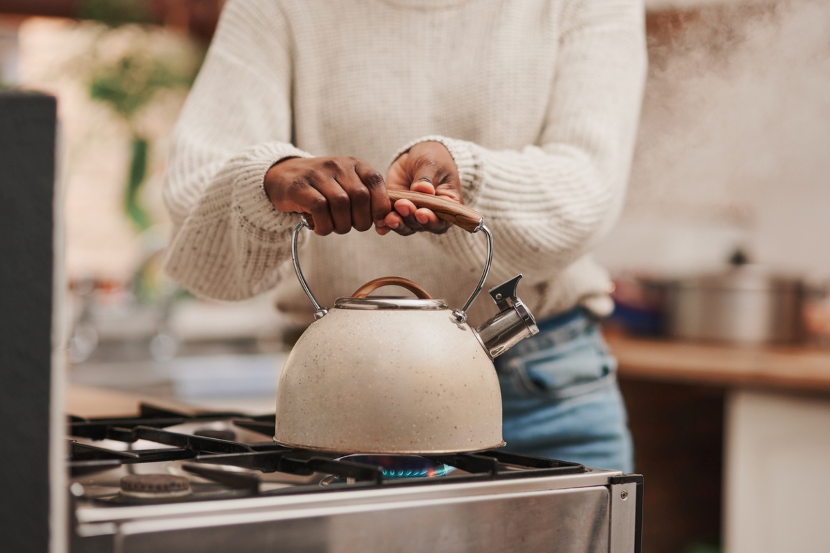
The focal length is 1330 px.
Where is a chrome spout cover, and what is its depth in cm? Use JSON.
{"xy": [506, 320], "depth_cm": 114.5}
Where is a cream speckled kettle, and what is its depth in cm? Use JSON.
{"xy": [401, 365], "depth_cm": 105.1}
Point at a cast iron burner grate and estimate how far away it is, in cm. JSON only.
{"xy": [271, 453], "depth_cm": 112.9}
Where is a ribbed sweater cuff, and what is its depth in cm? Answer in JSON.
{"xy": [254, 186], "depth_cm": 117.3}
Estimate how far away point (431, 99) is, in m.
1.46
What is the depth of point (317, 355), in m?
1.08
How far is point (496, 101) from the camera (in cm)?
145.1
